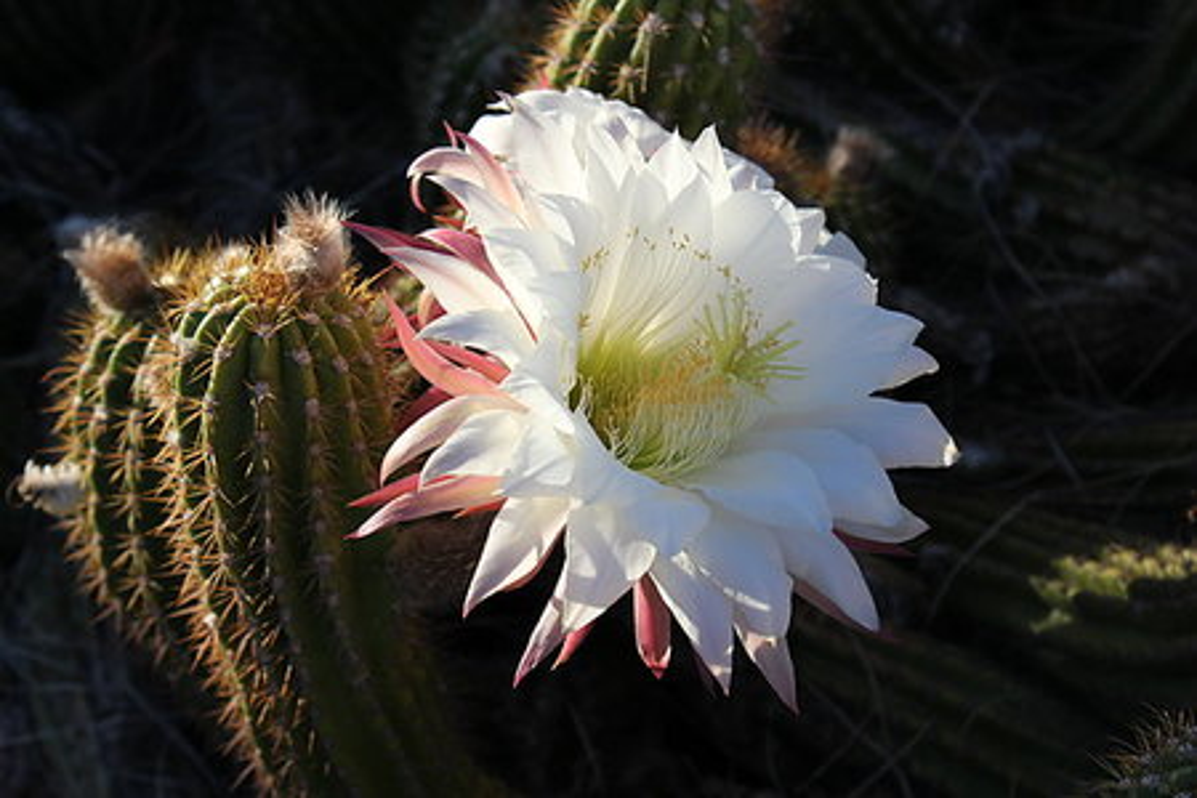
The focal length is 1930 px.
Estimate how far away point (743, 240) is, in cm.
53.6
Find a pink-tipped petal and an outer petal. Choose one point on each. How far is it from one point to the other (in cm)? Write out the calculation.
Pink-tipped petal: pixel (432, 501), depth ≈ 49.9 cm
Outer petal: pixel (841, 474), depth ≈ 50.6 cm
Gap across the image ≈ 10.7 cm
Depth gap = 50.6 − 49.9 = 0.7 cm
Total distance = √(gap across the image² + depth gap²) = √(10.7² + 0.7²) = 10.7 cm
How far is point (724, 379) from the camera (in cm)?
53.8
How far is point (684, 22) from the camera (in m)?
0.637
